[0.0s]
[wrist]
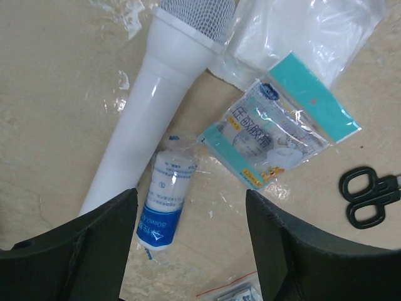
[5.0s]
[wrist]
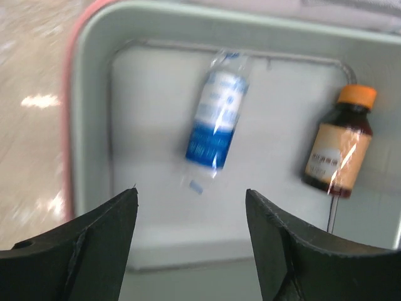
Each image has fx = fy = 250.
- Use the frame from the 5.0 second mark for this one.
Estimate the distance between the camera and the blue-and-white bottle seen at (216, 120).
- About 18.7 cm.
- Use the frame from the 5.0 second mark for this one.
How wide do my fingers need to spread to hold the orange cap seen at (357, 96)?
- About 1.7 cm.
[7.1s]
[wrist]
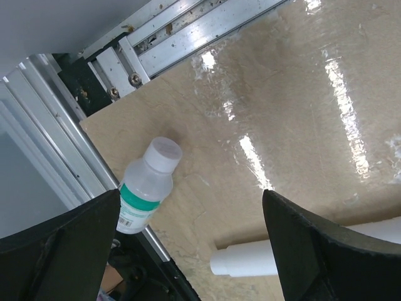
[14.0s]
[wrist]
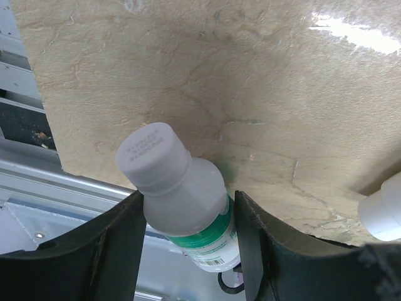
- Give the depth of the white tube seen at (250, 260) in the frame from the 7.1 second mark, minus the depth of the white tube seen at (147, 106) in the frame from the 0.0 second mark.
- 7.3 cm.
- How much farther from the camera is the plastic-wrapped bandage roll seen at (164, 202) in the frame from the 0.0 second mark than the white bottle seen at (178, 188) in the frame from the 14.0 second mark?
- 7.7 cm.
